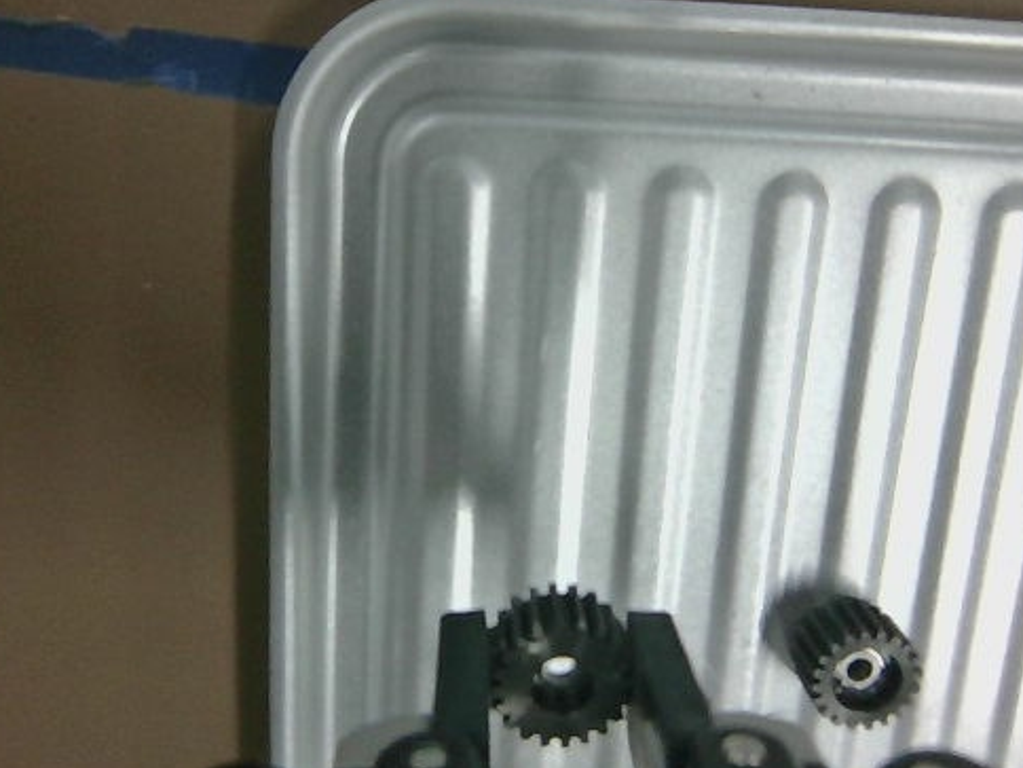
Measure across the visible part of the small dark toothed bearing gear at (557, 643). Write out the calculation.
Physical size ≈ 2.3 cm
Edge pixels: (554, 586), (564, 743)
Apparent size = √((564 - 554)² + (743 - 586)²) = 157 px
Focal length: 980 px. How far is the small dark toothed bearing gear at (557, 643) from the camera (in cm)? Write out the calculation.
Distance from the camera = focal length · physical size / apparent size = 980 · 2.3 / 157 = 14.4 cm
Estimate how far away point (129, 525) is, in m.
0.19
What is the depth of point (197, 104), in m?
0.17
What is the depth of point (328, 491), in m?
0.18
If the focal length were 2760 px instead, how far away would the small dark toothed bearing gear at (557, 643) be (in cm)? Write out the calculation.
Distance from the camera = focal length · physical size / apparent size = 2760 · 2.3 / 157 = 40.4 cm
